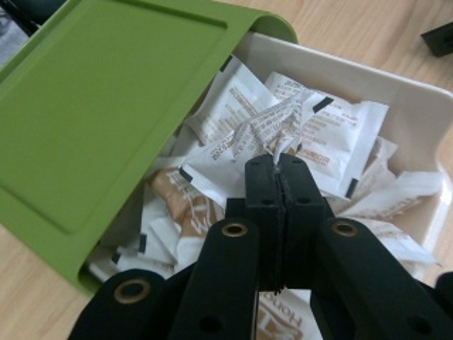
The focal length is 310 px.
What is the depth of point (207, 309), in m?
0.052
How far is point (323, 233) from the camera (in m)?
0.073
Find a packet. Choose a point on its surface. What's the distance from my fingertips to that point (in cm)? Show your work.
Where the fingertips would meet: pixel (269, 190), depth ~ 11.4 cm
Packet: pixel (238, 97), depth ~ 15.8 cm
Forward = object depth - fingertip depth = 15.8 - 11.4 = 4.4 cm
Right of the fingertips ~ -1.2 cm
Down from the fingertips ~ -4.5 cm
Distance = sqrt(forward**2 + right**2 + down**2) = sqrt(4.4**2 + (-1.2)**2 + (-4.5)**2) = 6.4 cm
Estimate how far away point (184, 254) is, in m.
0.111
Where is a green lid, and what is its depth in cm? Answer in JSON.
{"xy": [61, 131], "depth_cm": 14.3}
